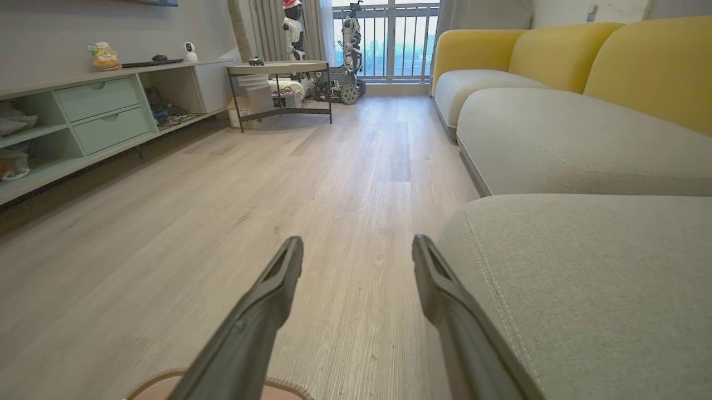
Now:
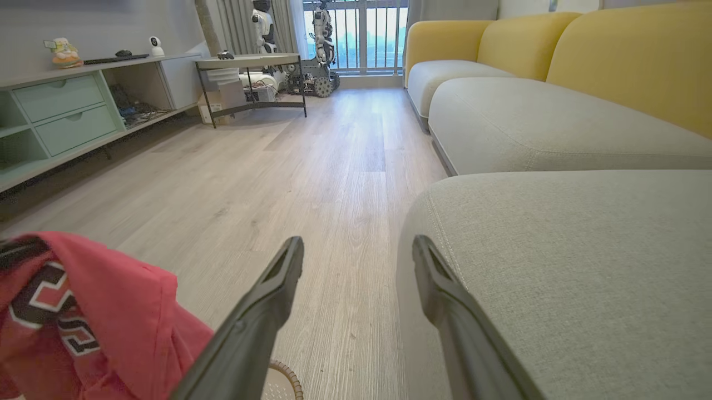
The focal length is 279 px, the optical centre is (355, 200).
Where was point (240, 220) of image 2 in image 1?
[263, 226]
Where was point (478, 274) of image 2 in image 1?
[529, 313]
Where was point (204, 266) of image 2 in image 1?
[226, 272]
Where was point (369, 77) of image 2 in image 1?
[395, 85]
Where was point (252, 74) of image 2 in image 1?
[281, 80]
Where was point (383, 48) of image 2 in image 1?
[410, 56]
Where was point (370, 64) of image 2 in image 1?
[397, 72]
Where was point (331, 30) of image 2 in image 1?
[360, 38]
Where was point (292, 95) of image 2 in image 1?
[318, 101]
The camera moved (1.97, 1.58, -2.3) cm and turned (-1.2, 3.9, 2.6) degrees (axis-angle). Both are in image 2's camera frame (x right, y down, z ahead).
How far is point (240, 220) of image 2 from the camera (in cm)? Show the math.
Same point in image 1: (263, 226)
Lens distortion: small
Corrected for the turn = (263, 226) rotated by (1.2, -3.9, -2.6) degrees = (243, 225)
Parallax in y = 225 − 220 = 5 px, too small to triangulate
Depth ≈ 104.1 cm
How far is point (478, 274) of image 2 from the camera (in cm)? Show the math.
Same point in image 1: (529, 313)
Lens distortion: small
Corrected for the turn = (529, 313) rotated by (1.2, -3.9, -2.6) degrees = (507, 295)
Parallax in x = 507 − 478 = 29 px
Pixels from centre = 507 − 355 = 152 px
Depth = (focal length × move right − pixels from centre × move ahead) ÷ parallax = (279 × 1.97 − 152 × (-2.3)) ÷ 29 = (549.63 − (-349.6)) ÷ 29 = 899.23 ÷ 29 = 31.0 cm
